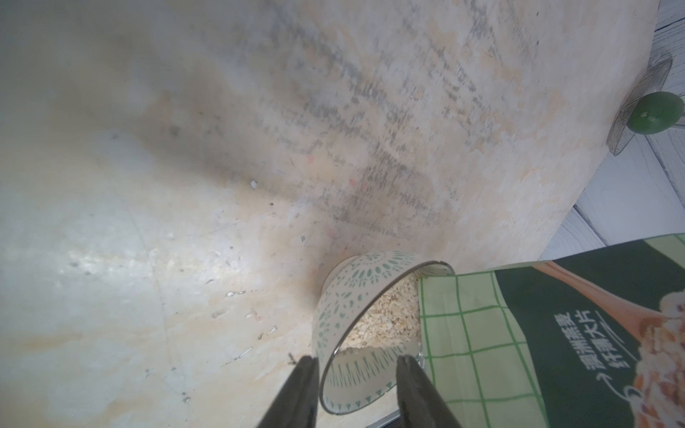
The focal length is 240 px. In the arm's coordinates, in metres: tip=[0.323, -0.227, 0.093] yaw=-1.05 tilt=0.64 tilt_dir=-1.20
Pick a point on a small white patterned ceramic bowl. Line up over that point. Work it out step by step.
Small white patterned ceramic bowl: at (333, 307)
Spot straight below the gripper: (275, 254)
Gap right in the image ≈ 0.014 m
Gap up in the image ≈ -0.015 m
Image right, in the arm's axes = (cos(yaw), sin(yaw)) = (cos(-1.05), sin(-1.05)) = (0.498, -0.867)
Image up, in the arm's axes = (-sin(yaw), cos(yaw)) = (0.867, 0.498)
Move = gap right · image right + gap up · image up = 0.014 · (0.498, -0.867) + (-0.015) · (0.867, 0.498) = (-0.006, -0.020) m
Goal = tip + move = (0.323, -0.227) + (-0.006, -0.020) = (0.317, -0.247) m
Length of the move = √((-0.006)² + (-0.020)²) = 0.021 m
Lined up before moving (within 0.02 m)? 0.021 ≥ 0.02, so no
